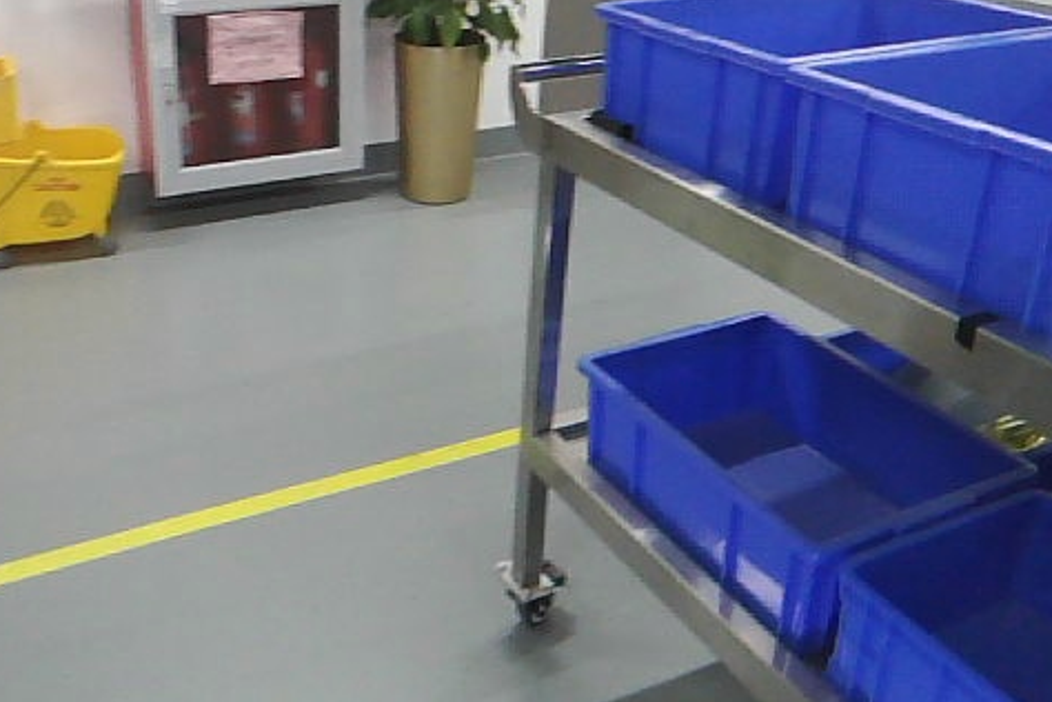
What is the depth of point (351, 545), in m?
2.018
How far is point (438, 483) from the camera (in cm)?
229.4
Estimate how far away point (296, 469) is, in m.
2.272
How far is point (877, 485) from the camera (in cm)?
154.5
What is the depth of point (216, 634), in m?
1.850
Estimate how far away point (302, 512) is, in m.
2.122
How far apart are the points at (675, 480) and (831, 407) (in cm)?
34.7
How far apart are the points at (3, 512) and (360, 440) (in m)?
0.734
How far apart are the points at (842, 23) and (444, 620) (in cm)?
114.9
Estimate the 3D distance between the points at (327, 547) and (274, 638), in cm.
26.3
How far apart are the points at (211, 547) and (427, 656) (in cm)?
48.7
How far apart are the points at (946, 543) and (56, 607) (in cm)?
139.1
